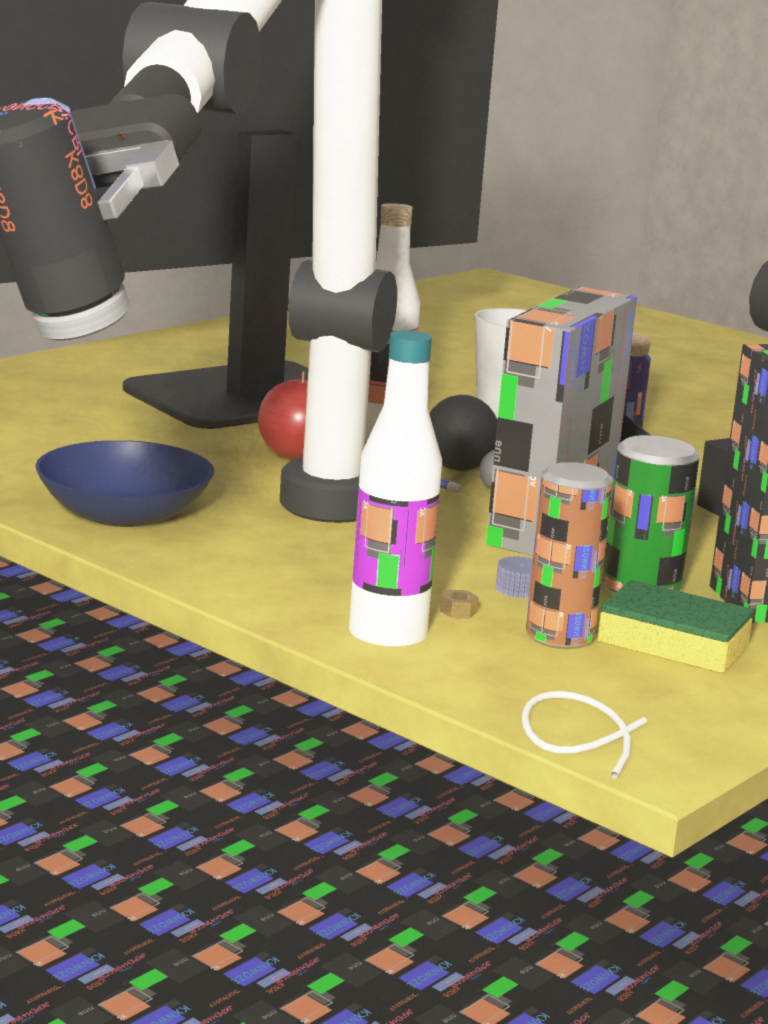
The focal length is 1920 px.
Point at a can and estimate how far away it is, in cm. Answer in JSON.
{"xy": [650, 512], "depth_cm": 152.6}
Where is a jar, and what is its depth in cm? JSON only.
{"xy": [56, 224], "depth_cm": 108.2}
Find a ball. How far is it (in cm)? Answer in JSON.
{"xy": [463, 431], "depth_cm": 179.7}
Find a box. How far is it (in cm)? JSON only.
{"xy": [557, 401], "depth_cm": 158.3}
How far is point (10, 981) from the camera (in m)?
2.631
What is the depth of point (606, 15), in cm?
583.0
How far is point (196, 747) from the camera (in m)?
3.333
